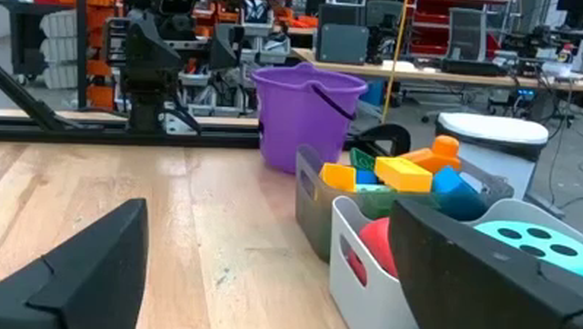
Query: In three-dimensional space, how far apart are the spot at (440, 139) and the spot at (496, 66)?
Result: About 2.34 m.
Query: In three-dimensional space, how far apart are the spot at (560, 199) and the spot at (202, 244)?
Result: About 3.25 m.
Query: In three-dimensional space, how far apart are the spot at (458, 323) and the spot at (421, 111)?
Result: About 4.48 m.
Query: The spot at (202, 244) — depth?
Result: About 0.47 m.
